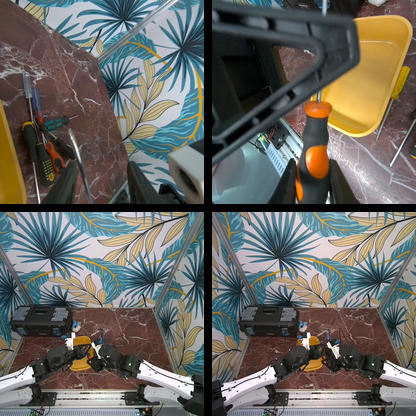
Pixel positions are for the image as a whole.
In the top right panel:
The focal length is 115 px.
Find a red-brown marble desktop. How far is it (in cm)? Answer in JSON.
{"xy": [366, 168], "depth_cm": 25.3}
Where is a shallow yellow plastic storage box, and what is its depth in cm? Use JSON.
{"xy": [366, 79], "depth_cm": 29.1}
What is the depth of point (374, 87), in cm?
27.6
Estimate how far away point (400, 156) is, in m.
0.228
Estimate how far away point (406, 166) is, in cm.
22.0
